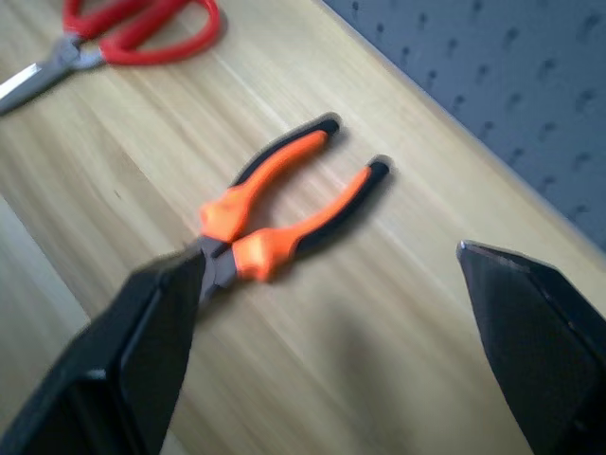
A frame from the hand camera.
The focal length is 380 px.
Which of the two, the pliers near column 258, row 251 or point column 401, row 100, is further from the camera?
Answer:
The more distant is point column 401, row 100.
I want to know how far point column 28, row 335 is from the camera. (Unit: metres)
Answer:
Looks like 0.152 metres.
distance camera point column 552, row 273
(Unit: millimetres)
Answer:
Maybe 72 millimetres.
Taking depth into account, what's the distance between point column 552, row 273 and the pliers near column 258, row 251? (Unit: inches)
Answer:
It comes to 4.5 inches.
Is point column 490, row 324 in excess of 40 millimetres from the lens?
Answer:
Yes
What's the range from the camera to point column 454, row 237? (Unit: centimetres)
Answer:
20.5 centimetres, roughly.
